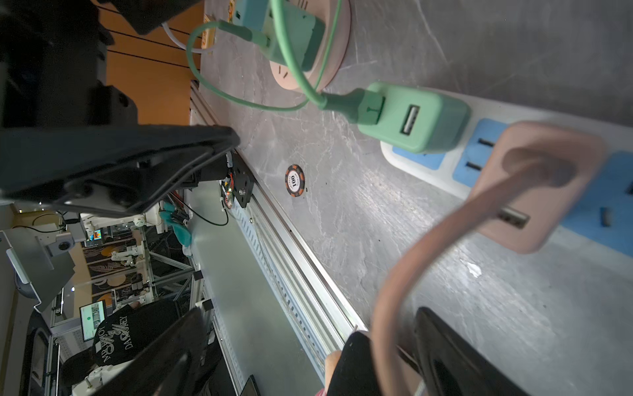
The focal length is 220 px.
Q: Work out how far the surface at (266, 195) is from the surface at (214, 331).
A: About 60.0cm
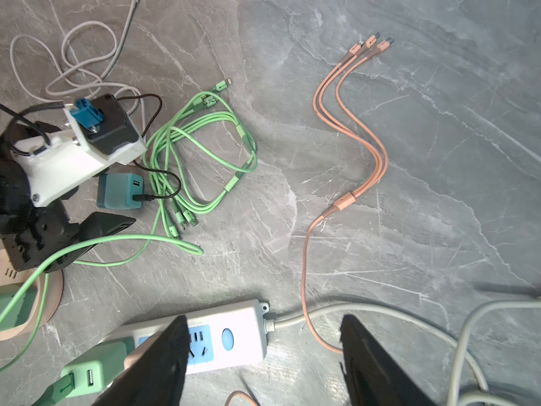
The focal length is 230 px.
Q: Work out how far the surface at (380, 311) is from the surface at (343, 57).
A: About 28.8cm
